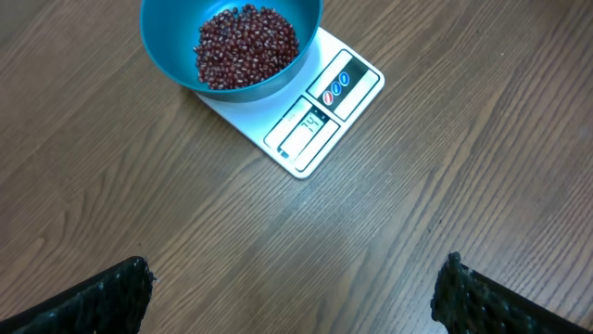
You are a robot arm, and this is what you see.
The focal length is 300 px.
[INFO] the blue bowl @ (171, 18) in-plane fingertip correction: left: 128 mm / up: 75 mm
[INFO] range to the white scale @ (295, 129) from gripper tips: 244 mm
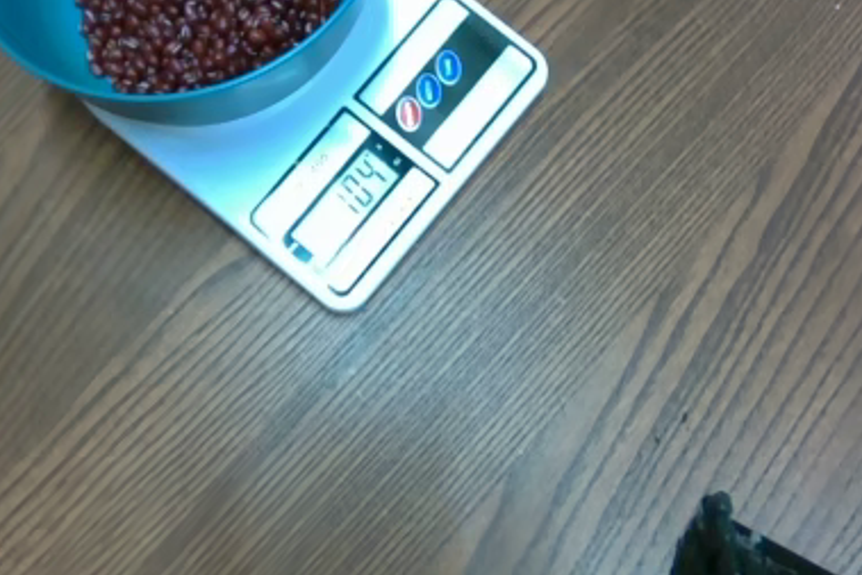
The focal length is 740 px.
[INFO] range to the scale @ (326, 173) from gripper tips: 247 mm
